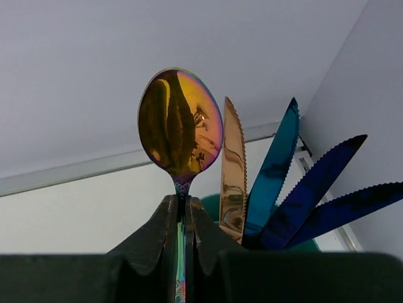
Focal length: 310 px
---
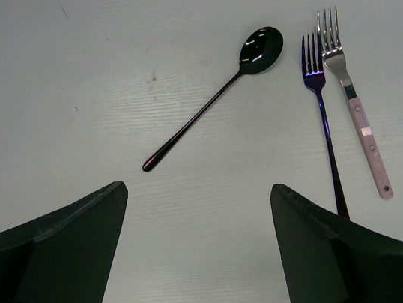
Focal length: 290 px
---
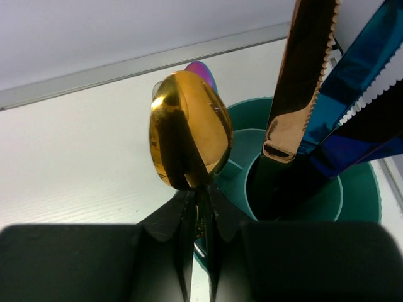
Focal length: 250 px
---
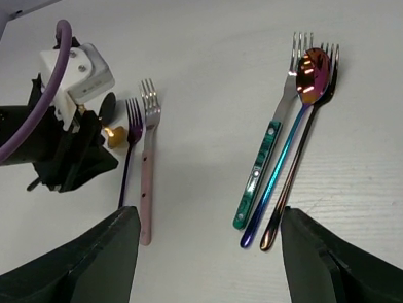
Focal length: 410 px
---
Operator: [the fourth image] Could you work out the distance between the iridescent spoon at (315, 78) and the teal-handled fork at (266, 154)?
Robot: Around 87 mm.
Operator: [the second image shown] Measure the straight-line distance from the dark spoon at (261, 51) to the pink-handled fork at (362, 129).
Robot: Around 137 mm, point to point.
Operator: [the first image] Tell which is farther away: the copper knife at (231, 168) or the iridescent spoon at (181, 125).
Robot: The copper knife is more distant.
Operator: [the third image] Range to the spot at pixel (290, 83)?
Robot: That's 102 mm.
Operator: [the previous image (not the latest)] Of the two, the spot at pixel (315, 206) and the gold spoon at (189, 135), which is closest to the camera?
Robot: The gold spoon at (189, 135) sits closer.
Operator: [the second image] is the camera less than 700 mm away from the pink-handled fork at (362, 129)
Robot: Yes.
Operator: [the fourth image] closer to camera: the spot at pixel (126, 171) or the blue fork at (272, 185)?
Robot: The blue fork at (272, 185).
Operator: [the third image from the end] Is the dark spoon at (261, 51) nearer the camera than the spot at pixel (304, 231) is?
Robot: No.
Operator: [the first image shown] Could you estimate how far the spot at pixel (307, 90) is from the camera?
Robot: The camera is 453 mm from the spot at pixel (307, 90).
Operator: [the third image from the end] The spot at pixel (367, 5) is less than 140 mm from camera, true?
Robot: No.
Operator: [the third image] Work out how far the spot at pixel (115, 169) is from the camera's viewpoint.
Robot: It's 268 mm away.
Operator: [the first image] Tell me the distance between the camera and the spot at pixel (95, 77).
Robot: Estimated at 311 mm.
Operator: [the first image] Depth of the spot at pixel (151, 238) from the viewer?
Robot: The camera is 91 mm from the spot at pixel (151, 238).
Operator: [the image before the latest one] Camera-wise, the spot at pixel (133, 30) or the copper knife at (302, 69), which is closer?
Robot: The copper knife at (302, 69) is in front.
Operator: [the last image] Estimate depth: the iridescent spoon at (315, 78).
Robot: Somewhere near 392 mm.
